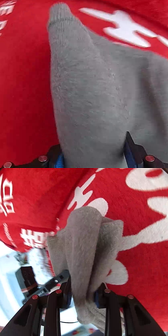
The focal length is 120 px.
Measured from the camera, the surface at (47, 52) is 182 millimetres away.
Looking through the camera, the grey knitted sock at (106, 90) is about 99 millimetres away.
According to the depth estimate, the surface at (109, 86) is 102 millimetres from the camera.
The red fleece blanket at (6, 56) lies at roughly 167 millimetres from the camera.
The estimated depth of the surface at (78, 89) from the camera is 95 millimetres.
